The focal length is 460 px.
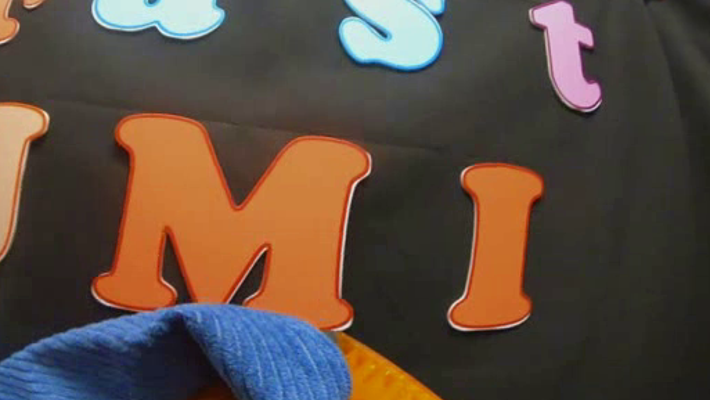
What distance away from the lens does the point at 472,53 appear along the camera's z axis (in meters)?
0.721

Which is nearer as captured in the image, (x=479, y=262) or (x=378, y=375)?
(x=378, y=375)

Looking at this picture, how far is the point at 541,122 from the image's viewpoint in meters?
0.740

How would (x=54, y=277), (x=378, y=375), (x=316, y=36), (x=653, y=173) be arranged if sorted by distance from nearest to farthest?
1. (x=378, y=375)
2. (x=54, y=277)
3. (x=316, y=36)
4. (x=653, y=173)

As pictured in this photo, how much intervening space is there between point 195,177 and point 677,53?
122.2cm

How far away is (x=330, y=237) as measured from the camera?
592 millimetres

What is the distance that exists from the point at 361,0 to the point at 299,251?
48.3cm

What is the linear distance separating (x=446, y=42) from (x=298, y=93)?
290mm

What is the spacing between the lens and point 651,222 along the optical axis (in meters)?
0.770

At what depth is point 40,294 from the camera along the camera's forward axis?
518 millimetres

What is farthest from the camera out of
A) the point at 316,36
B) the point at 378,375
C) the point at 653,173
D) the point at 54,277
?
the point at 653,173

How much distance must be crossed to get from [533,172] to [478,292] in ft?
0.808

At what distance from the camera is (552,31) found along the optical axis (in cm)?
79.9

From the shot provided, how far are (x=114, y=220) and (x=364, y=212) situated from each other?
349mm

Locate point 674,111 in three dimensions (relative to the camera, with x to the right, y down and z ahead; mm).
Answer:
(799, -208, 876)

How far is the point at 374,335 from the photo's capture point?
1.934 ft

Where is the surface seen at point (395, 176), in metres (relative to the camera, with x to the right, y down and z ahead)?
(0.058, -0.037, 0.634)

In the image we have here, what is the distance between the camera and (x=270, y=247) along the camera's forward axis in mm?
574

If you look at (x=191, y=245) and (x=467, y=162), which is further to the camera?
(x=467, y=162)

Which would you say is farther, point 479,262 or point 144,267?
point 479,262

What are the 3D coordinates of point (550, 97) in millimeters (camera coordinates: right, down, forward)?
(371, -204, 759)

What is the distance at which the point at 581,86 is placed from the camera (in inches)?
30.88

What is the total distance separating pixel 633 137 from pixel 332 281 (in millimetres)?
706
